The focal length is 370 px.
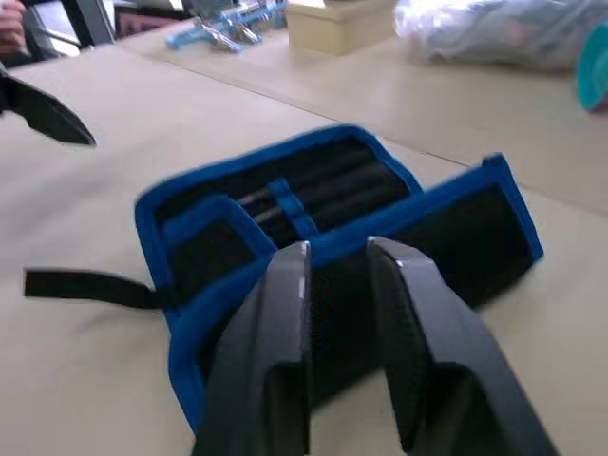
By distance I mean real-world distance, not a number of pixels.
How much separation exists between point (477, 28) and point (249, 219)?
33.8 cm

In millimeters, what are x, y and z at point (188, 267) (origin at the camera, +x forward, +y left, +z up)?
(198, 60, -22)

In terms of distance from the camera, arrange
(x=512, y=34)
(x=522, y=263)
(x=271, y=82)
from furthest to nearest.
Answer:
(x=271, y=82)
(x=512, y=34)
(x=522, y=263)

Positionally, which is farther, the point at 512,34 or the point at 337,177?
the point at 512,34

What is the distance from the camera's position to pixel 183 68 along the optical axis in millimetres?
576

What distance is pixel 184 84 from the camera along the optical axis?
1.715ft

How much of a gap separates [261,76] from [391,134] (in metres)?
0.237

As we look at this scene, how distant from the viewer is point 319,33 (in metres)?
0.508

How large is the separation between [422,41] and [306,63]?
167 millimetres

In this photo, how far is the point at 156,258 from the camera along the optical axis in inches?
7.90

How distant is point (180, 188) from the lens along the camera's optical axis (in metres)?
0.224

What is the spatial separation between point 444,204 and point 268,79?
0.383m

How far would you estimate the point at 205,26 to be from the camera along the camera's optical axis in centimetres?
58.1

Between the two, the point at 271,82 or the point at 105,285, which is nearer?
the point at 105,285

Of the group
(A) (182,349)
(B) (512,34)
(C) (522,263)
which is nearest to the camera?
(A) (182,349)

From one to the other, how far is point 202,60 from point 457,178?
1.727 ft

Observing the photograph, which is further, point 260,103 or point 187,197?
point 260,103

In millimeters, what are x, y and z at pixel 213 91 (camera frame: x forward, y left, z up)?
(486, 117, 176)

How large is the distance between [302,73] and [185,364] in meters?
0.437

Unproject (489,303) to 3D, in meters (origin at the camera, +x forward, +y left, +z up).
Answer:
(0.188, -0.095, -0.039)

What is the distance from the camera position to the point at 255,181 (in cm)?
23.4

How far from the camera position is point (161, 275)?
0.197m

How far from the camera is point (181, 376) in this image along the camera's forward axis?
139mm
